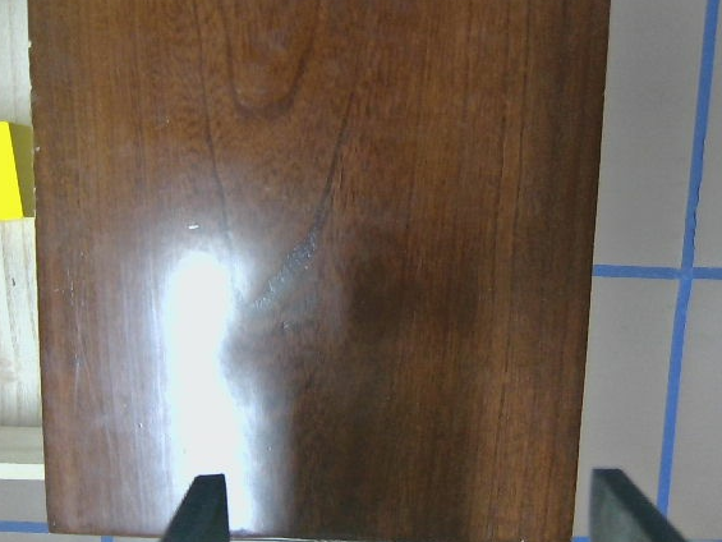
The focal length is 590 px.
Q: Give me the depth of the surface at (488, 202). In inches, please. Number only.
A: 10.7
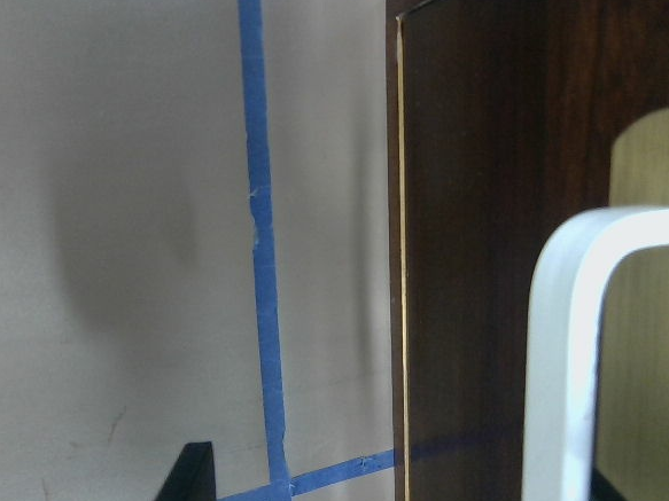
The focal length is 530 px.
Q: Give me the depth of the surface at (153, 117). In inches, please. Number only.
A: 8.6
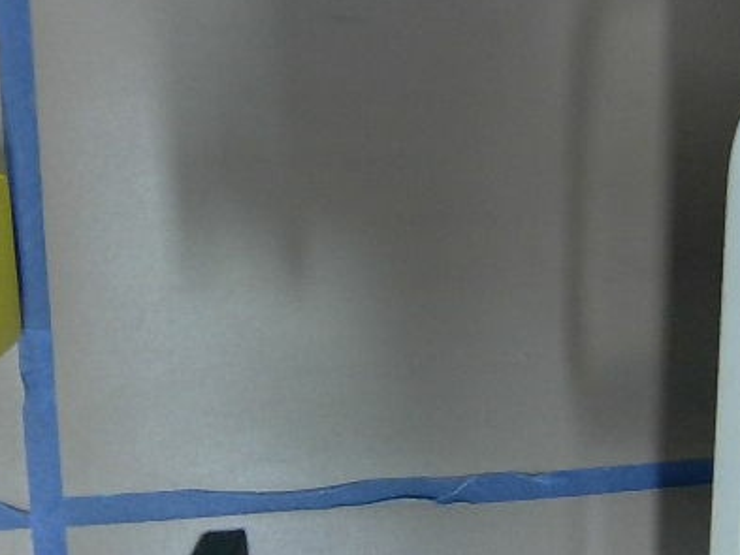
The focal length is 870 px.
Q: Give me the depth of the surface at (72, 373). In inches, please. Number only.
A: 11.2
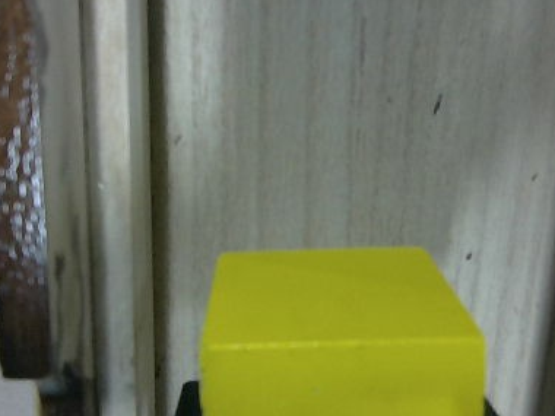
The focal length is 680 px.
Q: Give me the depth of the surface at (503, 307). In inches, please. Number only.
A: 8.1
